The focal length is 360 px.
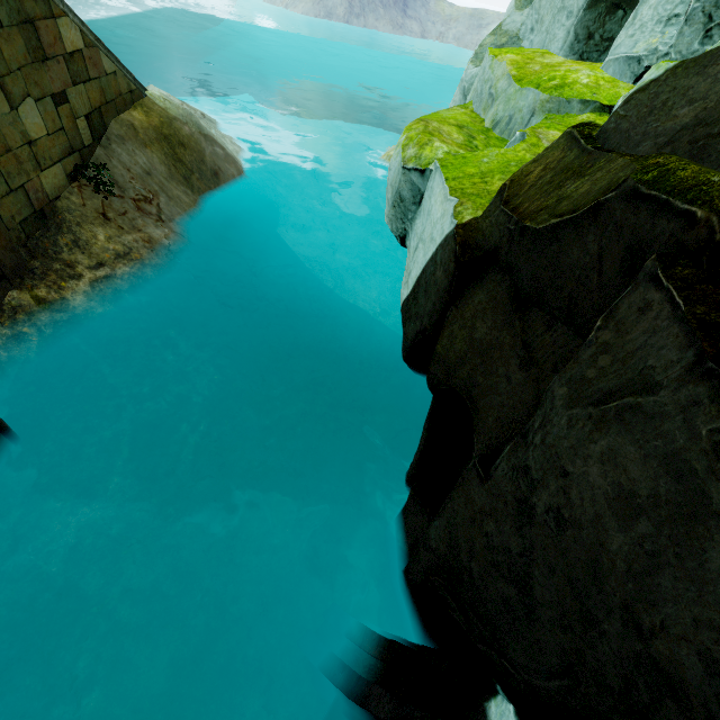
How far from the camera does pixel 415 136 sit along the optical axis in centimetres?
485

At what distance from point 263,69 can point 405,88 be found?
12.5 m

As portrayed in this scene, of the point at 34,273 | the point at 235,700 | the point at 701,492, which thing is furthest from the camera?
the point at 34,273

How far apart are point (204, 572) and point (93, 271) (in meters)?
4.67

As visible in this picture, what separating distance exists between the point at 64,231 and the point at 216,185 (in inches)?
139

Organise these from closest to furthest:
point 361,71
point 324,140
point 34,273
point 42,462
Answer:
point 42,462
point 34,273
point 324,140
point 361,71

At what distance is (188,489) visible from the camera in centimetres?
424

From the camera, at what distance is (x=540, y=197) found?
2.58 metres

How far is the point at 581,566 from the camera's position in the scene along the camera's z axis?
1422 millimetres

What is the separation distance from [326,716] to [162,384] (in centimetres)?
409

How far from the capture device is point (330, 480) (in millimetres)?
4609

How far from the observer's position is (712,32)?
4266mm

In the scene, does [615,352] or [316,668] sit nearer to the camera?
[615,352]

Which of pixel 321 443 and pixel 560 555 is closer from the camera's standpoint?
pixel 560 555

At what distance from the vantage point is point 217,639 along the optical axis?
11.1 ft

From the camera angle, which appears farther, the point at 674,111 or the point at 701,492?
the point at 674,111

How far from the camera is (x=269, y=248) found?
25.5 feet

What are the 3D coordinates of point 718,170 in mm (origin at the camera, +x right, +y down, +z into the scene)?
(1648, -872, 1656)

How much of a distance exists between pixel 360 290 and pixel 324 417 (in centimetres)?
319

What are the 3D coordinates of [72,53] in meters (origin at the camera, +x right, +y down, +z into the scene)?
(-4.30, -4.59, 5.39)

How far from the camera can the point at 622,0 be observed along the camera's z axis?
6160 mm

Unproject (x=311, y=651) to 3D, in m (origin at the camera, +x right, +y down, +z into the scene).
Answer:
(-0.45, 2.69, 3.32)

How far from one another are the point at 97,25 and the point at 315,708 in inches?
2953
